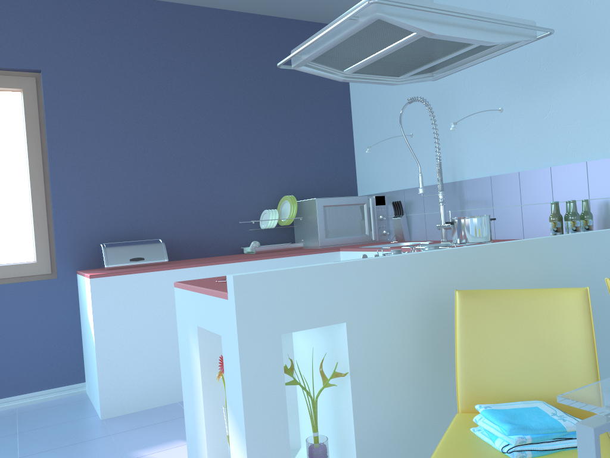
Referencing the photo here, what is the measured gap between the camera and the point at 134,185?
343cm

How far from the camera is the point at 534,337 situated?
4.62 feet

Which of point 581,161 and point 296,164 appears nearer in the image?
point 581,161

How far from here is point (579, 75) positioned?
8.48 feet

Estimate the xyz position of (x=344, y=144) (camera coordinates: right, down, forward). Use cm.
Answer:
(32, -68, 424)

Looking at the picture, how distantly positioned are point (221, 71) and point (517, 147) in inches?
81.2

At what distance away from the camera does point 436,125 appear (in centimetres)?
346

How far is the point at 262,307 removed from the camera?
1445 millimetres

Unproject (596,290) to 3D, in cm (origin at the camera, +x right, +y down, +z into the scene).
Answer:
(120, 25, 217)

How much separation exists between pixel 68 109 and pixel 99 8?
0.69m

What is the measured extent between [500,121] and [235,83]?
184cm

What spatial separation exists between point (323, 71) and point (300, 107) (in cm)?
182

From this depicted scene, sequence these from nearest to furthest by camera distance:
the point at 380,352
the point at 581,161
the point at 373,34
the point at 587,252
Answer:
1. the point at 380,352
2. the point at 373,34
3. the point at 587,252
4. the point at 581,161

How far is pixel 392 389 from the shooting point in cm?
165

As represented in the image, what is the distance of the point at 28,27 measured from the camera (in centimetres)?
316

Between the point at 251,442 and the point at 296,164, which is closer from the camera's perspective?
the point at 251,442

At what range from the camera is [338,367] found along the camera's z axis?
1631 mm

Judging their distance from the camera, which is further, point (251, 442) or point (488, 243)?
point (488, 243)

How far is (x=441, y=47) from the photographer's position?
205cm

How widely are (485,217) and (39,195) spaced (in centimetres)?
258

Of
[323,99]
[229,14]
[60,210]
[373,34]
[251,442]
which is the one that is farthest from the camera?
[323,99]

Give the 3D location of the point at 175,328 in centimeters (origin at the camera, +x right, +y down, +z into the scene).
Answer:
(-72, 55, 293)

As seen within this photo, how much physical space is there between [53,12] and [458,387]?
10.4ft
